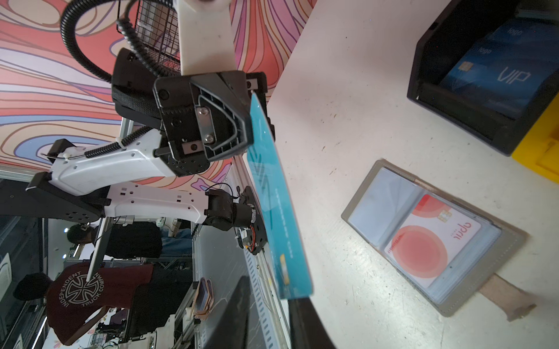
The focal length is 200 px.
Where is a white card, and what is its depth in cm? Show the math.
Position in the image: (438, 241)
Opposite edges: (402, 269), (454, 209)
Span in the image = √((454 − 402)² + (269 − 209)²) = 79 px
Actual span ≈ 8.5 cm
Distance = focal length × actual span / span in the image = 200 × 8.5 / 79 = 21.5 cm
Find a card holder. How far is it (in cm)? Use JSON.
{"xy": [378, 199], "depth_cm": 28.0}
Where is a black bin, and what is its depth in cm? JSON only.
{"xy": [459, 115], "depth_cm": 20.4}
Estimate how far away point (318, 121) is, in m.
0.432
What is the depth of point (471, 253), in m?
0.195
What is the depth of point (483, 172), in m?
0.205
